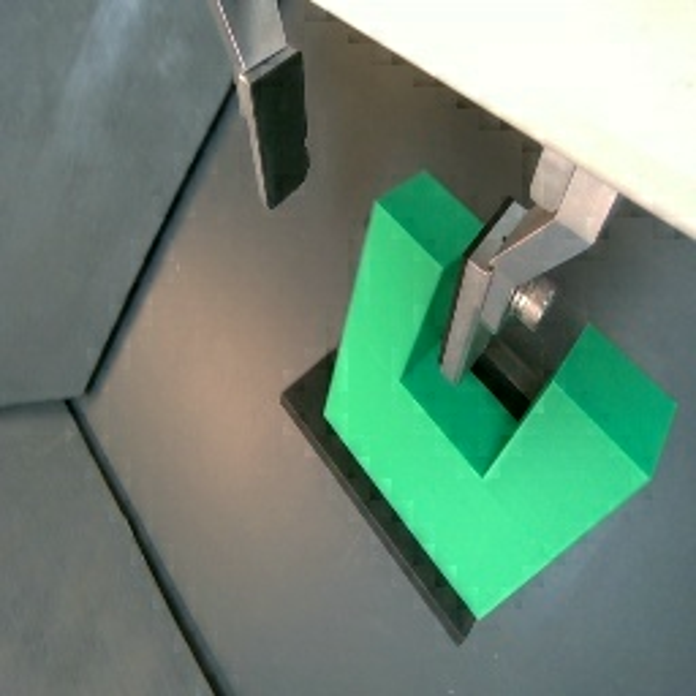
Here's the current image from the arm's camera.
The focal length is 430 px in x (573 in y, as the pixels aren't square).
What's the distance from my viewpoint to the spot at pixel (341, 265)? 0.251 m
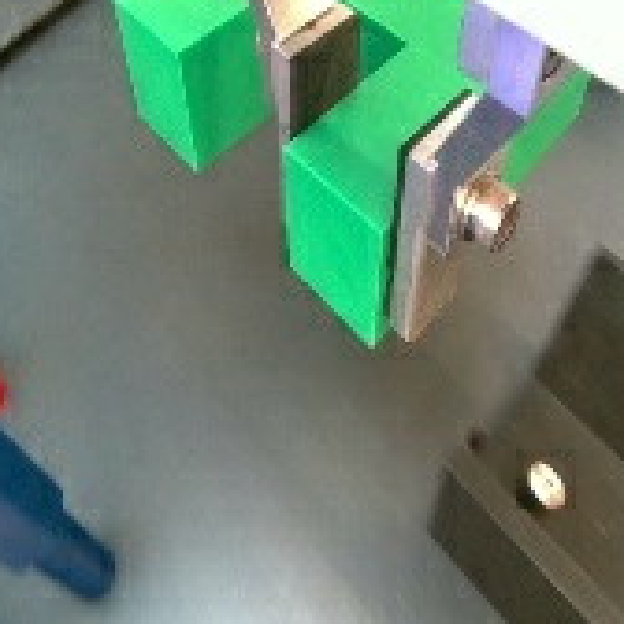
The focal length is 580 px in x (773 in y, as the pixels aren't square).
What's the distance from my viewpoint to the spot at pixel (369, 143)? 0.144 m
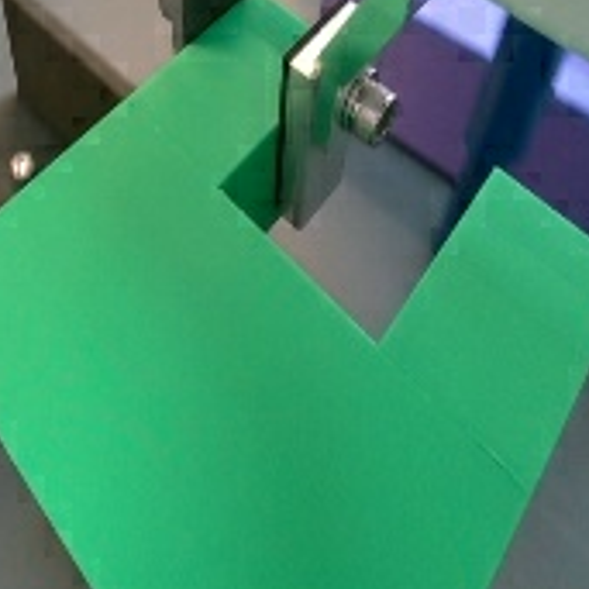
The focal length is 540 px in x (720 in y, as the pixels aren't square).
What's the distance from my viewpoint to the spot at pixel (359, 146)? 0.281 m
